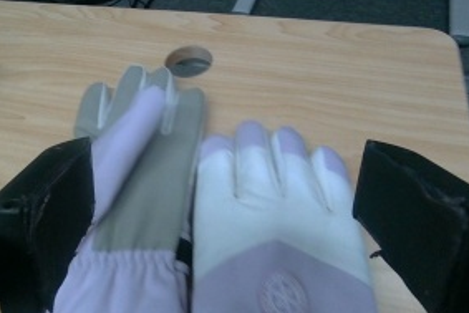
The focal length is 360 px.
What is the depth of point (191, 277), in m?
0.227
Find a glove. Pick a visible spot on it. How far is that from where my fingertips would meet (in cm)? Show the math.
Where the fingertips would meet: at (216, 164), depth ≈ 11.2 cm
Glove: at (282, 290), depth ≈ 19.5 cm
Ahead = object depth - fingertip depth = 19.5 - 11.2 = 8.3 cm
Right of the fingertips ≈ 4.2 cm
Down from the fingertips ≈ 7.3 cm
Straight-line distance = √(ahead² + right² + down²) = √(8.3² + 4.2² + 7.3²) = 11.8 cm
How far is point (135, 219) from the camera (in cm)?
24.1
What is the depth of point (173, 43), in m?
0.398
